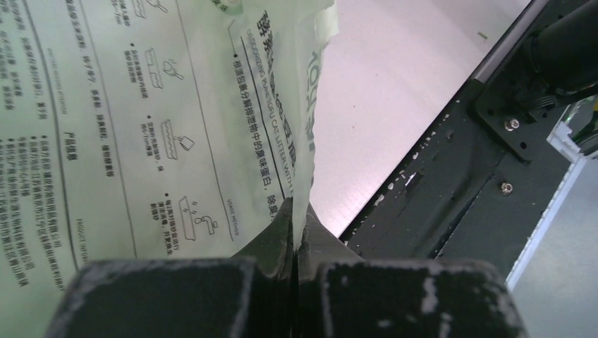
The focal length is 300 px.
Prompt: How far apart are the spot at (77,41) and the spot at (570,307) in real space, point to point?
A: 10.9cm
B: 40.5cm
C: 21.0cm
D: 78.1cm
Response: B

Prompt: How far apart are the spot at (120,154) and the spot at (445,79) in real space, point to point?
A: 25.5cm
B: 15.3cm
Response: A

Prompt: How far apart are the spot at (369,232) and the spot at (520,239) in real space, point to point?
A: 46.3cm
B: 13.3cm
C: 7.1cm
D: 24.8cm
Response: B

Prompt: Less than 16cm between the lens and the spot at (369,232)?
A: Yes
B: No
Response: B

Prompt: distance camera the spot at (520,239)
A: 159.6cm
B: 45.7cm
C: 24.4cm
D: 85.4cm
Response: C

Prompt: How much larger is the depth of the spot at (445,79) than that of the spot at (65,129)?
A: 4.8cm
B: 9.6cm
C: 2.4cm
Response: B

